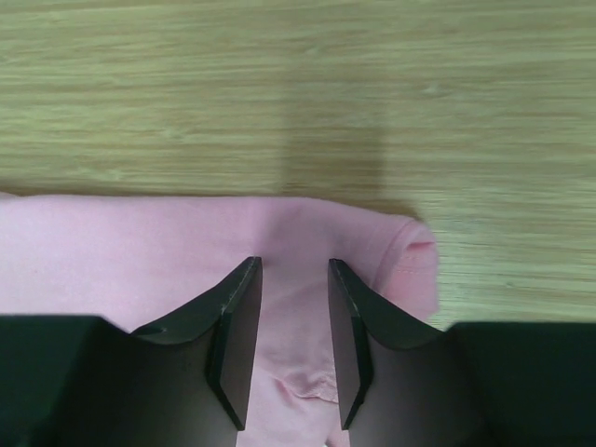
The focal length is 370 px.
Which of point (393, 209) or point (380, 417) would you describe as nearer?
point (380, 417)

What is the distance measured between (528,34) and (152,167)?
0.519 ft

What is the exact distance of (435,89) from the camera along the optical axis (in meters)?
0.138

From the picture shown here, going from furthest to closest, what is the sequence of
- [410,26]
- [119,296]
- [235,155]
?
[119,296] > [235,155] > [410,26]

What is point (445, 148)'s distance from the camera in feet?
0.464

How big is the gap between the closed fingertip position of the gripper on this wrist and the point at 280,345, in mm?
43

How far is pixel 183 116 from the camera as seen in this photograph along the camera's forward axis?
0.157 m

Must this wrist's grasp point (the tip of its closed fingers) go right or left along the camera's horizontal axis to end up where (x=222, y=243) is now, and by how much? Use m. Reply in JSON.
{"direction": "left", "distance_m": 0.031}

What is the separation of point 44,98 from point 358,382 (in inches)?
7.23

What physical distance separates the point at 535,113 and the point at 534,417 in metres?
0.137

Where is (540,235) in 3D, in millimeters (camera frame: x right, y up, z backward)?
(94, -5, -141)

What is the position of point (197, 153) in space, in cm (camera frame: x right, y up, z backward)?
(-4.4, 3.1, -15.9)

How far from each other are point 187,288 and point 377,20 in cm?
13.9

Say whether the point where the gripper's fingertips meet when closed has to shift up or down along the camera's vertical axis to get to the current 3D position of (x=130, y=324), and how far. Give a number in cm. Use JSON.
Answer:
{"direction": "down", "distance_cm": 3.3}

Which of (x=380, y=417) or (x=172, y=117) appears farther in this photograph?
(x=172, y=117)

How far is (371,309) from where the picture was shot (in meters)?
0.091

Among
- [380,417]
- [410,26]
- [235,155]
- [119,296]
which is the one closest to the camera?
[380,417]

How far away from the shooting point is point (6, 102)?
0.171m

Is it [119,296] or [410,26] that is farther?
[119,296]

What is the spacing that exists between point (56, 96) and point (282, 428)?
18.9 cm

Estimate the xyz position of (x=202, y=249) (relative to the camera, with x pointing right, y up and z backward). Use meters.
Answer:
(-0.044, -0.012, -0.164)

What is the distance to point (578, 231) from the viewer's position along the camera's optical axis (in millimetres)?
138

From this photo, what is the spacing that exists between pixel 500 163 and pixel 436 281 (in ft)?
0.173

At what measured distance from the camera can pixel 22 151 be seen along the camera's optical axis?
0.174 metres

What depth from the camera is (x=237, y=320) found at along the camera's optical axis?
9.5 cm

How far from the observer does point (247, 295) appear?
109 millimetres

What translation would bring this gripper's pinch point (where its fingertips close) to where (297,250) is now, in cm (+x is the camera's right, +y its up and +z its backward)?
(0.2, 0.6, -0.7)
